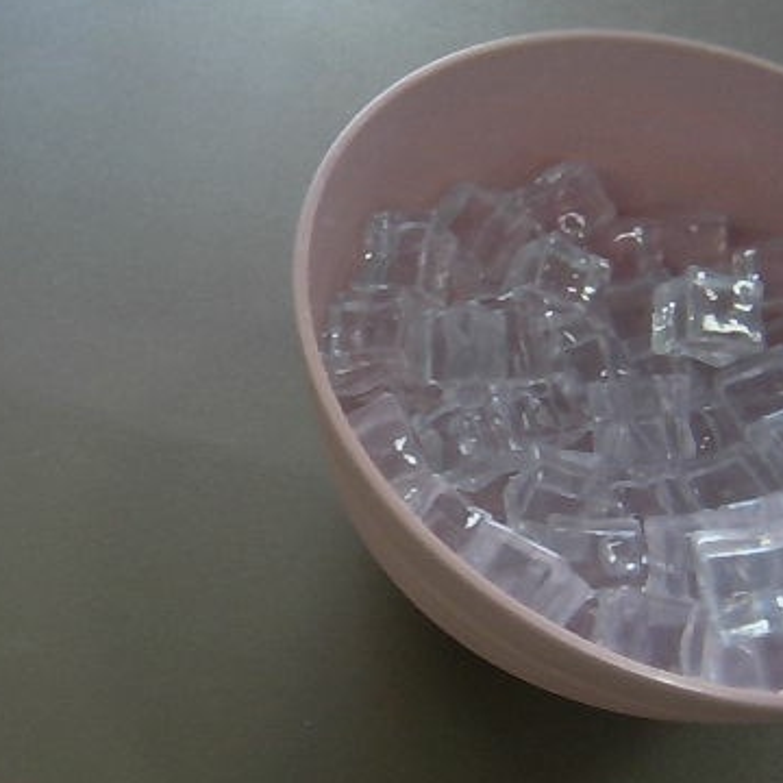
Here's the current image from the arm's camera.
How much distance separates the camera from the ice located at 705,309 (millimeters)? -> 293 millimeters.
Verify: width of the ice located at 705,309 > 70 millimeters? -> No.
